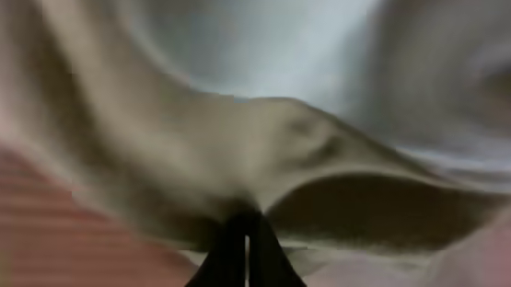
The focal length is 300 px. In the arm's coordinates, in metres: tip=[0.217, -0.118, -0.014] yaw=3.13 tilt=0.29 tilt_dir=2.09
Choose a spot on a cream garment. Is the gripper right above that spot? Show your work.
Cream garment: at (169, 154)
Going straight down, the gripper lands at: (245, 218)
Error right in the image ≈ -0.019 m
Error up in the image ≈ 0.032 m
Image right, in the arm's axes = (cos(yaw), sin(yaw)) = (cos(3.13), sin(3.13)) = (-1.000, 0.012)
Image up, in the arm's axes = (-sin(yaw), cos(yaw)) = (-0.012, -1.000)
Move = error right · image right + error up · image up = -0.019 · (-1.000, 0.012) + 0.032 · (-0.012, -1.000) = (0.019, -0.032) m
Goal = tip + move = (0.217, -0.118) + (0.019, -0.032) = (0.236, -0.150) m
Distance to move = √(0.019² + (-0.032)²) = 0.037 m
Lined up (within 0.02 m)? 0.037 ≥ 0.02, so no
